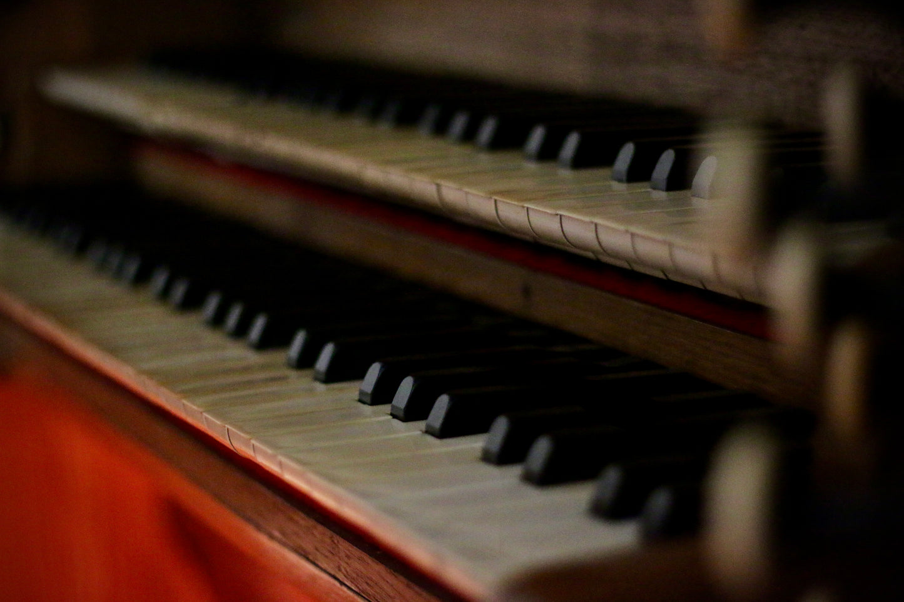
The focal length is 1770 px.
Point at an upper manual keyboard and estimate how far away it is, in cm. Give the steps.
Position in the image: (462, 150)
Edge pixels: (55, 74), (814, 182)
Size in the image = √((814 - 55)² + (182 - 74)²) = 767 px
Physical size ≈ 42.7 cm
Distance = focal length · physical size / size in the image = 1770 · 42.7 / 767 = 98.5 cm
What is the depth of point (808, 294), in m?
0.634
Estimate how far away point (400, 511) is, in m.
0.732
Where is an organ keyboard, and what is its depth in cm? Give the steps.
Position in the image: (435, 172)
Edge pixels: (50, 80), (760, 275)
Size in the image = √((760 - 50)² + (275 - 80)²) = 736 px
Physical size ≈ 39.4 cm
Distance = focal length · physical size / size in the image = 1770 · 39.4 / 736 = 94.8 cm
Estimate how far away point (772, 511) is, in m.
0.644
